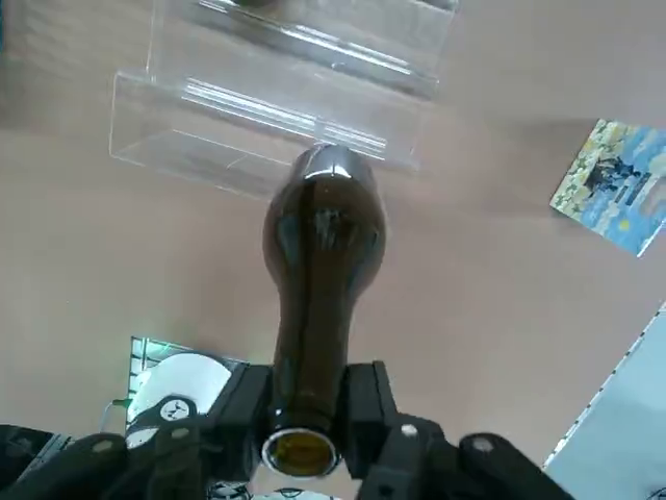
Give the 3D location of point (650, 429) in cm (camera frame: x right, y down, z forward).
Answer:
(124.3, 69.3, 158.0)

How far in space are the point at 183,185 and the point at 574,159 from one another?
0.519m

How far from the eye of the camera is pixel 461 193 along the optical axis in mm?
541

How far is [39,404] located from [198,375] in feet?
1.122

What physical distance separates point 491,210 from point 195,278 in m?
0.438

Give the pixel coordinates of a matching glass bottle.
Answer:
(326,250)

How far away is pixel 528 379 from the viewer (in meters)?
0.672

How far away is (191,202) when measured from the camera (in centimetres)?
55.3

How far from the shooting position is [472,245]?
573 mm

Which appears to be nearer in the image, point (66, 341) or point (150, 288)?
point (150, 288)

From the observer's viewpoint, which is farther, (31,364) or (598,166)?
(31,364)

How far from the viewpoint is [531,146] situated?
514 millimetres

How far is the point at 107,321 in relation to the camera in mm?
636

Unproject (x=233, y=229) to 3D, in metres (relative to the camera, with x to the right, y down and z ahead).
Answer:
(-0.145, -0.035, 0.568)

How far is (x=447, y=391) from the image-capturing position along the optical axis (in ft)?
2.246

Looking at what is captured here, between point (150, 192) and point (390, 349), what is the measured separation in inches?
16.89

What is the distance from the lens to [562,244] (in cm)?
57.0

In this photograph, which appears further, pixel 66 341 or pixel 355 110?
pixel 66 341
